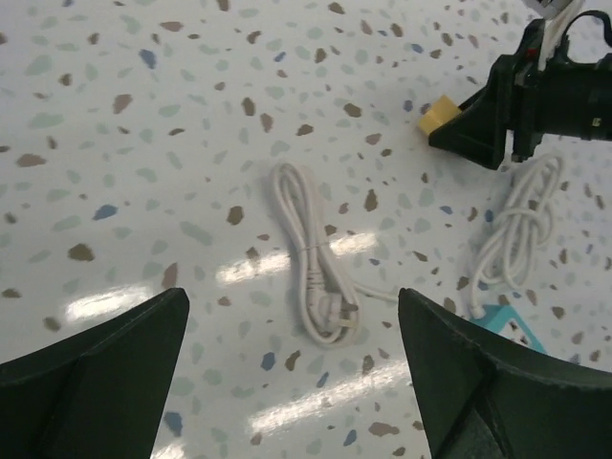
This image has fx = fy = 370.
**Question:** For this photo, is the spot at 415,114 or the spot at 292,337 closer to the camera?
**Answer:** The spot at 292,337

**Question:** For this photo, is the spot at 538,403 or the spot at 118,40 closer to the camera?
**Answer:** The spot at 538,403

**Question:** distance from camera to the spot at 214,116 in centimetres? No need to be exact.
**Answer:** 36 cm

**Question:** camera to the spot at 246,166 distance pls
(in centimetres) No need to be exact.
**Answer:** 36 cm

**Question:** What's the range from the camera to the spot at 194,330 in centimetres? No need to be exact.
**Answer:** 32 cm

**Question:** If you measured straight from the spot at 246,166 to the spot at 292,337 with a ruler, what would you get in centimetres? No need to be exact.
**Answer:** 17 cm

